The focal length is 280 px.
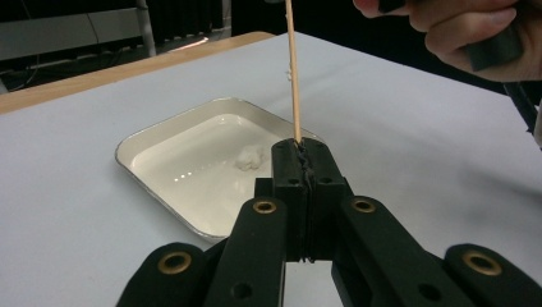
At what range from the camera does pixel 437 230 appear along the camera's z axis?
8.65 inches

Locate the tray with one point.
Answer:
(159, 136)

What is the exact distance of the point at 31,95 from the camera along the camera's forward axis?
0.369m

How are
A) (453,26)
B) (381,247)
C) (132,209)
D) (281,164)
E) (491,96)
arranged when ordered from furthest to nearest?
1. (491,96)
2. (132,209)
3. (453,26)
4. (281,164)
5. (381,247)

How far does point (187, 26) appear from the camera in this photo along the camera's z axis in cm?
223.5

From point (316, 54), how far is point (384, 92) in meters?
0.162

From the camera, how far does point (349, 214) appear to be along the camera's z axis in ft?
0.228

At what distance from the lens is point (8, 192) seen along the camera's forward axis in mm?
219

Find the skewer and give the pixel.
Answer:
(294,77)

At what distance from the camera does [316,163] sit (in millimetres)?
88

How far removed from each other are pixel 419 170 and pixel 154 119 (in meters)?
0.288

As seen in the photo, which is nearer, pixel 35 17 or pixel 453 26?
pixel 453 26

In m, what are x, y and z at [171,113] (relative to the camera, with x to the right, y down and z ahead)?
(-0.116, -0.048, 0.324)

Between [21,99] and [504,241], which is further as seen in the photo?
[21,99]

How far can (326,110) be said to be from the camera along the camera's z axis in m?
0.355

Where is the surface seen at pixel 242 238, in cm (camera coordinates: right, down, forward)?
(-0.6, 1.8, 6.0)

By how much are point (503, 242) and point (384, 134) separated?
0.149 metres

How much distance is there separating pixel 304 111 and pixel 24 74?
6.148 ft

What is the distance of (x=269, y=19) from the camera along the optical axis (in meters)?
1.198
